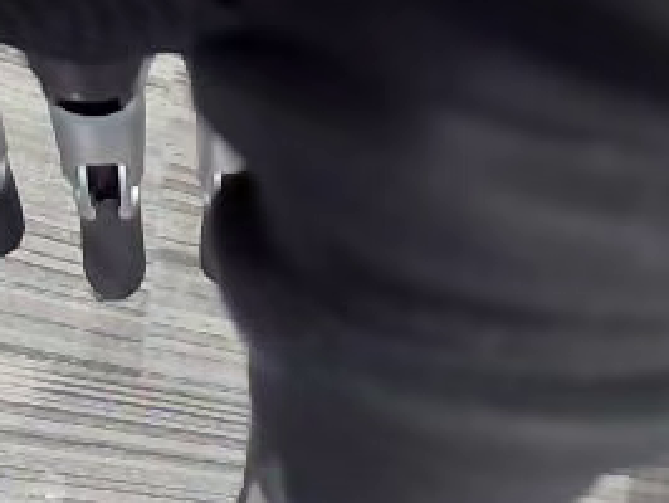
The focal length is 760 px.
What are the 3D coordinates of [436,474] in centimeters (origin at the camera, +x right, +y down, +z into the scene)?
(1.1, 2.3, 8.0)

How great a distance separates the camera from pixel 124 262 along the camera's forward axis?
0.207 metres

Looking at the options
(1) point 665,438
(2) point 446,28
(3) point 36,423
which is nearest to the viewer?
(2) point 446,28

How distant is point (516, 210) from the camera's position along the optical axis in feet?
0.222

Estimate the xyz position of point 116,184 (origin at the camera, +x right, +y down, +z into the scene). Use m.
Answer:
(-0.051, -0.016, 0.176)

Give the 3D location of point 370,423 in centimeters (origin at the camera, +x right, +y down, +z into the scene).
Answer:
(0.4, 1.8, 7.8)

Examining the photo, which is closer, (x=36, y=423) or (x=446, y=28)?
(x=446, y=28)

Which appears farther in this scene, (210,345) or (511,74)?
(210,345)

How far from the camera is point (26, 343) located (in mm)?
561

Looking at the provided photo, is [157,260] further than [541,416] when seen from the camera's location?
Yes

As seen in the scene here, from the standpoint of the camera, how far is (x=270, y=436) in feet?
0.279

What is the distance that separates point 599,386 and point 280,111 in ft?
0.132

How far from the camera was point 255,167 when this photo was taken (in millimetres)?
73

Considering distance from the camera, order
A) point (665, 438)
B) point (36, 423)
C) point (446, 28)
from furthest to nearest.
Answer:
point (36, 423) > point (665, 438) > point (446, 28)

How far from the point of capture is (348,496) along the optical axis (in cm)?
8.3

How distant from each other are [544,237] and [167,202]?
23.68 inches

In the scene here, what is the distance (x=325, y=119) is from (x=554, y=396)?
35 millimetres

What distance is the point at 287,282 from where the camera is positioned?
0.074 m

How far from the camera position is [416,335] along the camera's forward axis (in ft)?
0.241

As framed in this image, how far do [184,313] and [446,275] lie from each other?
0.578 meters

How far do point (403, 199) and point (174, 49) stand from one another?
0.041 metres

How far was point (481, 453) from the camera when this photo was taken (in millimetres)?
79
